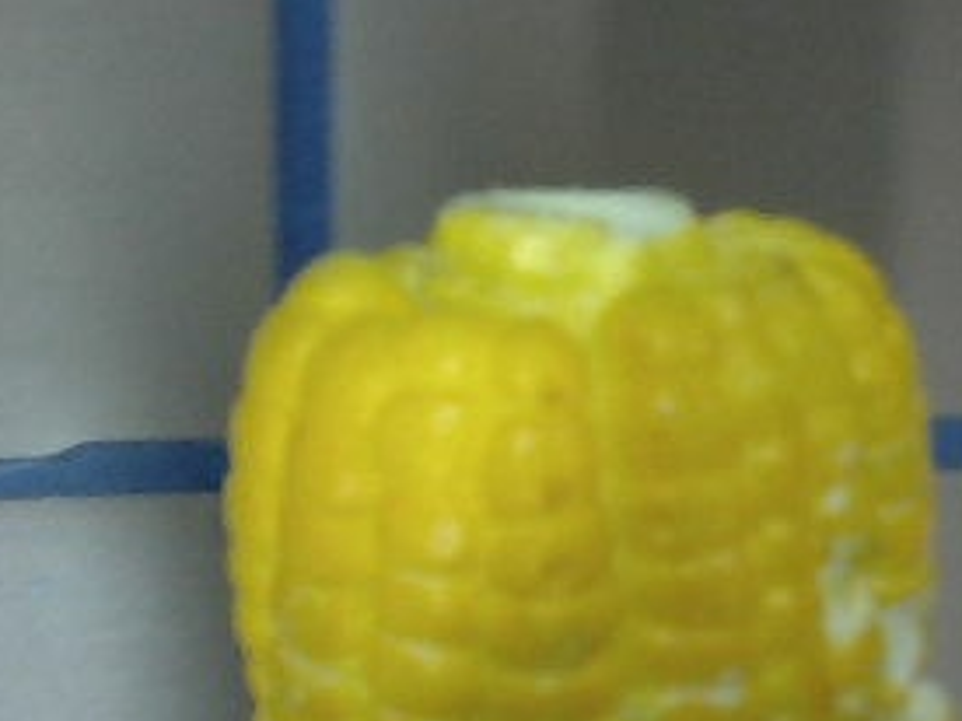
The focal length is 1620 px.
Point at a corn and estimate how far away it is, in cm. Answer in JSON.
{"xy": [582, 575], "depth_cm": 12.6}
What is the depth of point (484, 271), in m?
0.138
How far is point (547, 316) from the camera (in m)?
0.132
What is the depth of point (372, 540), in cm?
12.8
